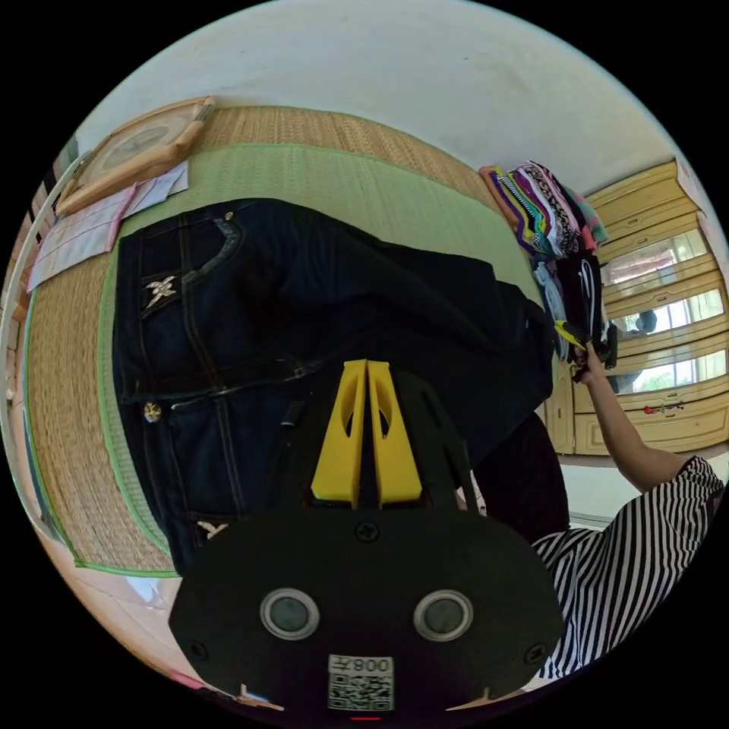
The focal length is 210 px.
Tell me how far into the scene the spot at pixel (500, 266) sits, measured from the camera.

It's roughly 60cm from the lens.

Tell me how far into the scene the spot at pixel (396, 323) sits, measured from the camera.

It's roughly 35cm from the lens.

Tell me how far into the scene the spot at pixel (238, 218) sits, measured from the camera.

It's roughly 24cm from the lens.

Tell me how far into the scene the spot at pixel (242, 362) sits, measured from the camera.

It's roughly 24cm from the lens.

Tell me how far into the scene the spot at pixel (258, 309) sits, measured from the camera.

It's roughly 25cm from the lens.

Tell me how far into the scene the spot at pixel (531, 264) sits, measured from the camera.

It's roughly 77cm from the lens.

